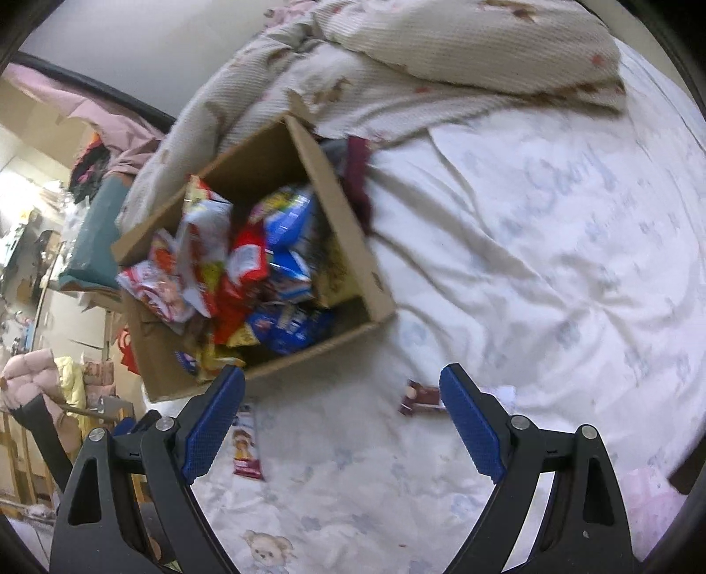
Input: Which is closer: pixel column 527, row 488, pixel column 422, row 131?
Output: Pixel column 527, row 488.
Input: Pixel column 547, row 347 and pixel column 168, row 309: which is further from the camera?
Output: Pixel column 168, row 309.
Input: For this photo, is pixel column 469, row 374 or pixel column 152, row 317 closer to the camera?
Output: Pixel column 469, row 374.
